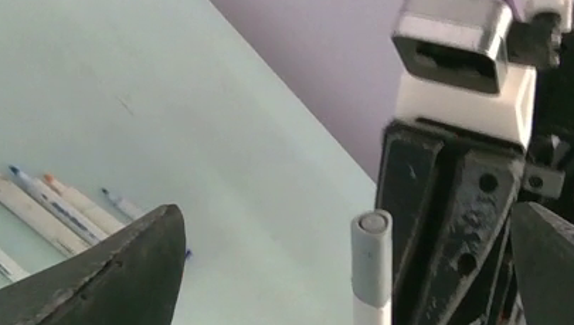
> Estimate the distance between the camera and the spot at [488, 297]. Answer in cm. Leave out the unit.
25
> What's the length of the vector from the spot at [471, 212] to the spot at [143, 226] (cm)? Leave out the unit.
15
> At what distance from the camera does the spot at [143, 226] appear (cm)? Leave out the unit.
13
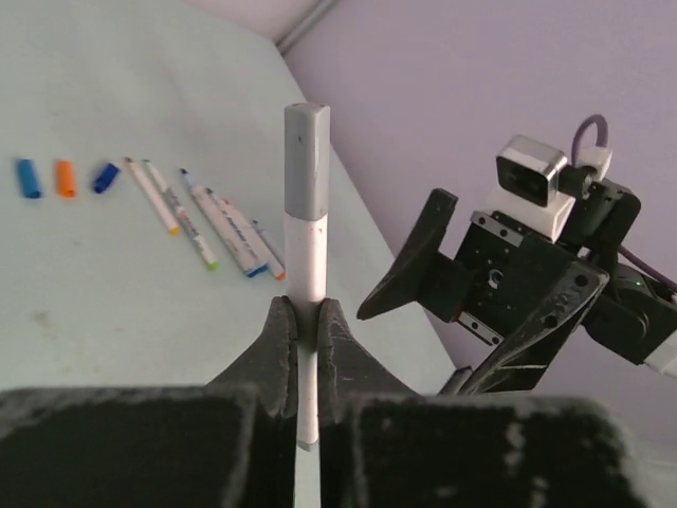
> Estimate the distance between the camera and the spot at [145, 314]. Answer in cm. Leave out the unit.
37
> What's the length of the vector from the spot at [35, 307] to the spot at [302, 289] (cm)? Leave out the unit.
26
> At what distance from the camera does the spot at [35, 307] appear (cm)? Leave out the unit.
30
